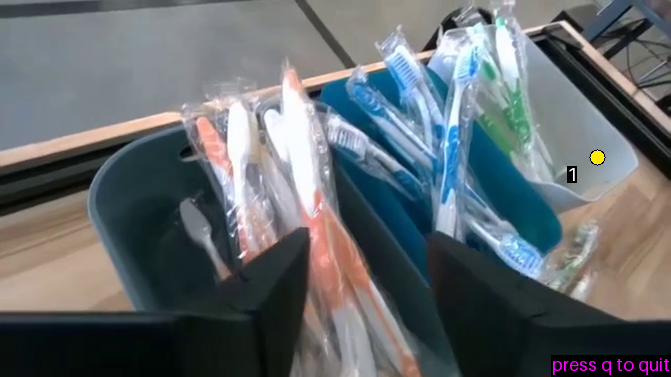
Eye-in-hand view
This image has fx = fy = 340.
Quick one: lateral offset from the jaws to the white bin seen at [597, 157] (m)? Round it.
0.25 right

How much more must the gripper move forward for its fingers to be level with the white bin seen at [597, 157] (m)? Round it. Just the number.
0.24

